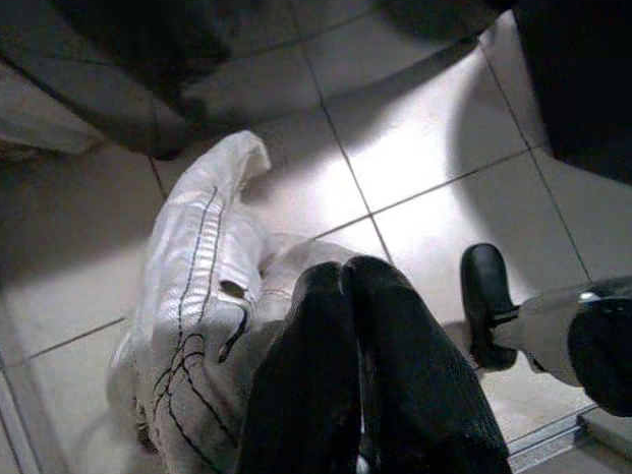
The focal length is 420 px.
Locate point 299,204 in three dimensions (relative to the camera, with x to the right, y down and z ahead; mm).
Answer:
(-25, -50, 639)

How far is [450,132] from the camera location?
655mm

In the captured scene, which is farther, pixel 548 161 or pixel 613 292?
pixel 548 161

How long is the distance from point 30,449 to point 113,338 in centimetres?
17.2

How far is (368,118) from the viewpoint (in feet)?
2.121

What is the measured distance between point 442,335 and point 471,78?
68.9 centimetres

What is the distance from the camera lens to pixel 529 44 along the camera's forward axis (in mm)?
659

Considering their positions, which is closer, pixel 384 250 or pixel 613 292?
pixel 613 292

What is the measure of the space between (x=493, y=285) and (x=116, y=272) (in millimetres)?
569

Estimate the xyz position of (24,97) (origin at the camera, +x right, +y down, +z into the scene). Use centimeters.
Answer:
(-31.2, -15.0, 43.8)

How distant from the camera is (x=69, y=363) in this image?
605mm

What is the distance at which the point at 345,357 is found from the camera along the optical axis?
0.064m

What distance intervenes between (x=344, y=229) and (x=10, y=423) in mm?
536

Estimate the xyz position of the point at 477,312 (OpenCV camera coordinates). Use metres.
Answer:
(0.243, 0.114, 0.613)

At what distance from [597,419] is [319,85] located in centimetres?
64.6

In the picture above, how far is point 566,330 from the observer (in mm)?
364

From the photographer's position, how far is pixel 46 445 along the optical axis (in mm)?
582

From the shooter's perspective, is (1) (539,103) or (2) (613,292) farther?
(1) (539,103)

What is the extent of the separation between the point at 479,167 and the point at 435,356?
25.72 inches

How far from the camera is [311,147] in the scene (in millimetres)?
641

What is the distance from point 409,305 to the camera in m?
0.072
